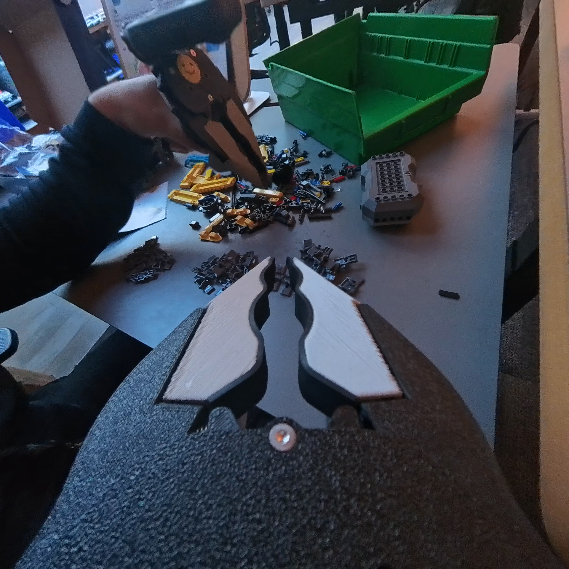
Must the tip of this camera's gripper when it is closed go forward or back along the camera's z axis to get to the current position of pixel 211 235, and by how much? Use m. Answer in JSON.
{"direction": "forward", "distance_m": 0.202}

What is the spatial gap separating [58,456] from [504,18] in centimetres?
247.3

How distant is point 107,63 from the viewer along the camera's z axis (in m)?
3.05

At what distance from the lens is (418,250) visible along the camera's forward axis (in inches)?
10.30

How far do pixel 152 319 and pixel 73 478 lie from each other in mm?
283

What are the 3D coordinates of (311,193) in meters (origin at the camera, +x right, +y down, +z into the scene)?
(0.039, -0.135, 0.353)

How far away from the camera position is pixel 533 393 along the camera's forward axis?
2.254 ft

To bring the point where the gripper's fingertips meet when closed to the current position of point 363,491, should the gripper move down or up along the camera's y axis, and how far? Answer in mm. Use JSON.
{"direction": "down", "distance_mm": 52}

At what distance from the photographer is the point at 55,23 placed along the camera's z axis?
1.809 feet

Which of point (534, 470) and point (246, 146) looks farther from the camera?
point (534, 470)

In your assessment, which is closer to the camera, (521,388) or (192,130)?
(192,130)

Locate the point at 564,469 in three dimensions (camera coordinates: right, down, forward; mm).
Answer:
(124, 82, 106)

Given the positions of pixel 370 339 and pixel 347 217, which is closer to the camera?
pixel 370 339

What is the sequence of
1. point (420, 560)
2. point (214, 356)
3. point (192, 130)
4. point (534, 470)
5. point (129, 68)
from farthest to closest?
point (534, 470) > point (129, 68) > point (192, 130) > point (214, 356) > point (420, 560)

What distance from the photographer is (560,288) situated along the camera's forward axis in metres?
0.14

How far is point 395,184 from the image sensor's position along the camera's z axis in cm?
27.3

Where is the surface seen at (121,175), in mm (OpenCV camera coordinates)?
(-221, -147, 324)

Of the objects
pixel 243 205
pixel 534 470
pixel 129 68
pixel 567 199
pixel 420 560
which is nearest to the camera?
pixel 420 560

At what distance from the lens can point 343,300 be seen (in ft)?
0.33

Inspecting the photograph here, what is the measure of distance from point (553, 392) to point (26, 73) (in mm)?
1184

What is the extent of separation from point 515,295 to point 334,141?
1.224 feet

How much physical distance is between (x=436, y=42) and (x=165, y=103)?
0.40 m

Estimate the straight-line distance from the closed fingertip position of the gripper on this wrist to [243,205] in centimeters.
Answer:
26.1

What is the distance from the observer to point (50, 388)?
1.348 feet

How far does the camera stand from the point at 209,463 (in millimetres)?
47

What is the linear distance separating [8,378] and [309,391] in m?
0.43

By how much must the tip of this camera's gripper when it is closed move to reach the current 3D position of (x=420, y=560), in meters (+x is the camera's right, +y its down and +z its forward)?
(0.022, 0.057, -0.116)
